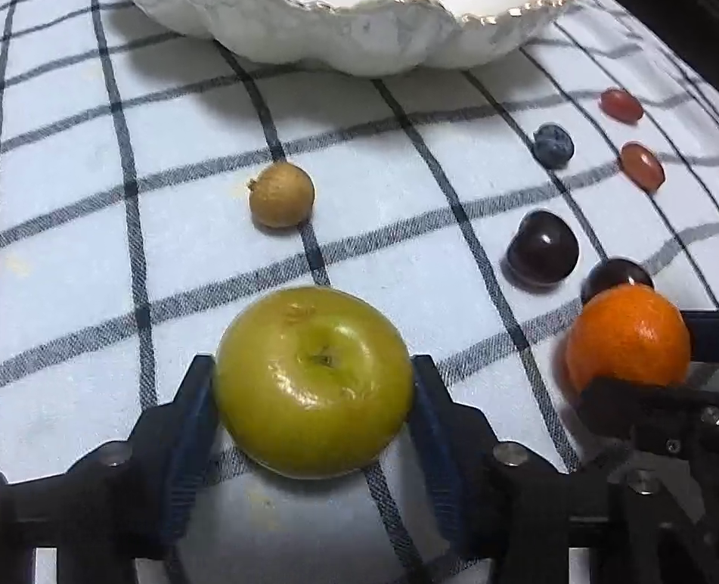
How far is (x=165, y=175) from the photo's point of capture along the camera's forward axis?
16.3 cm

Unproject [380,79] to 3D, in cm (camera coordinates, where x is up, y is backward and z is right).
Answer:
(10.5, -21.5, 1.2)

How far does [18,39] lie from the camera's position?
0.19 metres

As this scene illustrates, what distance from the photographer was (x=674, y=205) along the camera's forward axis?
0.21m

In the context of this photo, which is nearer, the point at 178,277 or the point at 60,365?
the point at 60,365

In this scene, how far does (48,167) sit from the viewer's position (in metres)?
0.15

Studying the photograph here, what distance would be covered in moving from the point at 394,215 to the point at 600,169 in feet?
0.40

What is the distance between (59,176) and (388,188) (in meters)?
0.13

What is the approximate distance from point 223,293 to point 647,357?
0.13m

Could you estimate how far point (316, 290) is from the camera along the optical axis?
0.360 ft

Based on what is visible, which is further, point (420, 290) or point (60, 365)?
point (420, 290)

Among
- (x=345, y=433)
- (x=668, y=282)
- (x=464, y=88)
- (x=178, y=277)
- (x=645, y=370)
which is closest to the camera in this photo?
(x=345, y=433)

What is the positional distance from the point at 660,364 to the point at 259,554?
12.6 centimetres

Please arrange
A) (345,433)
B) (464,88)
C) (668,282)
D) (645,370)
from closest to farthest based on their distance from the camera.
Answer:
(345,433), (645,370), (668,282), (464,88)

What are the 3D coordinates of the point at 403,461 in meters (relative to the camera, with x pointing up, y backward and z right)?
(-0.050, -0.129, 0.013)

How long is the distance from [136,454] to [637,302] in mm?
140

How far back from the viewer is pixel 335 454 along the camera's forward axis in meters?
0.09

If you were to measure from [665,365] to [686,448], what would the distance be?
0.107 feet

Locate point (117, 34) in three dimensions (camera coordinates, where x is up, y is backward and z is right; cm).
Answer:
(14.0, -20.0, -13.1)

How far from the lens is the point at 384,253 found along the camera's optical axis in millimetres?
164

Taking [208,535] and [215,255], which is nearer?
[208,535]

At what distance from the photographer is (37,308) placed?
127mm

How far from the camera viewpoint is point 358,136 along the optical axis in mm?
192
